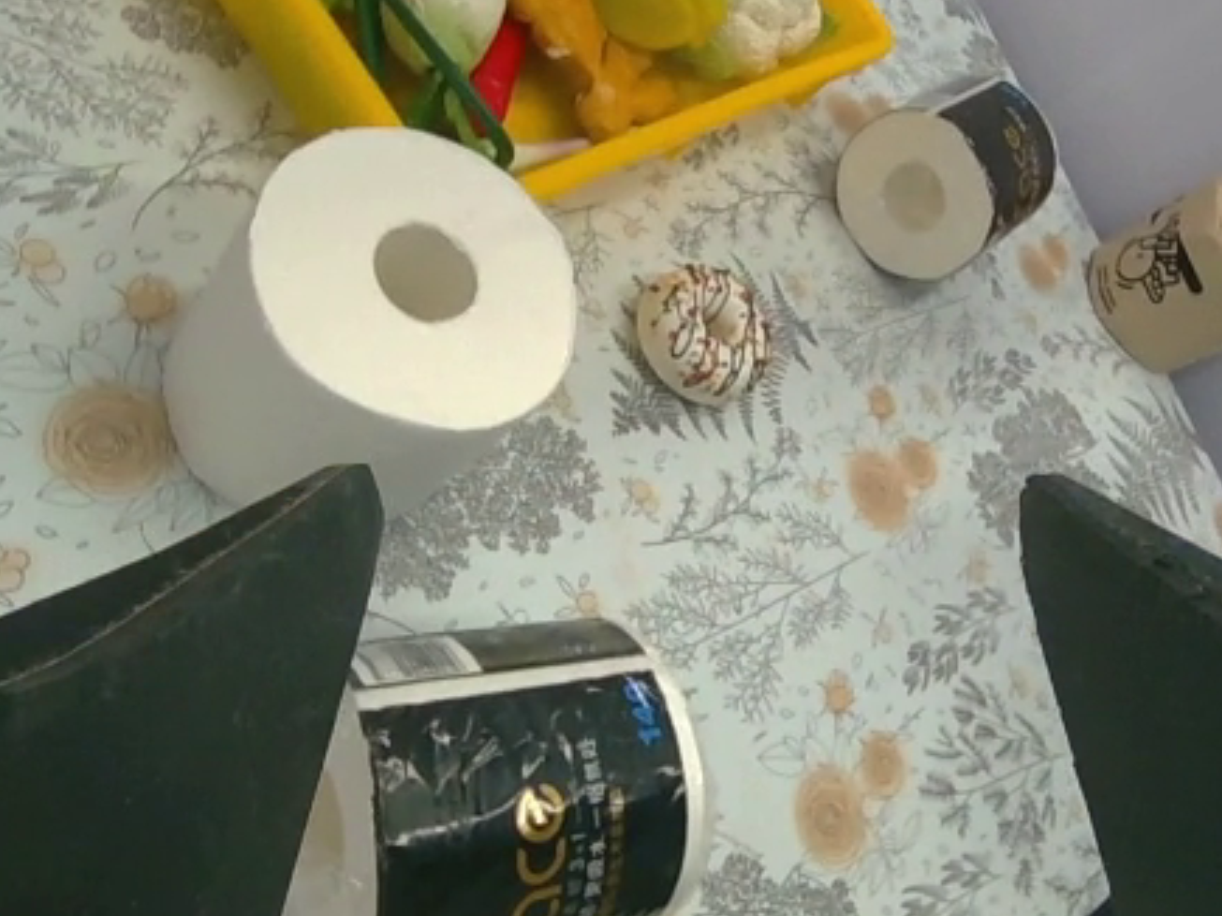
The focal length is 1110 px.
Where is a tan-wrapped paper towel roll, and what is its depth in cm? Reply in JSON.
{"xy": [1206, 279], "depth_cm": 74.7}
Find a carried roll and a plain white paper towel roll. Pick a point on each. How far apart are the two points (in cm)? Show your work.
Carried roll: pixel (942, 175), depth ≈ 61.1 cm
Plain white paper towel roll: pixel (380, 321), depth ≈ 32.9 cm
Difference across the image ≈ 24.6 cm
Depth difference = 61.1 - 32.9 = 28.2 cm
Distance = √(difference across the image² + depth difference²) = √(24.6² + 28.2²) = 37.4 cm
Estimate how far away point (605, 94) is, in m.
0.53
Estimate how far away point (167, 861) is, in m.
0.09
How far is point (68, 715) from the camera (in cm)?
7.9
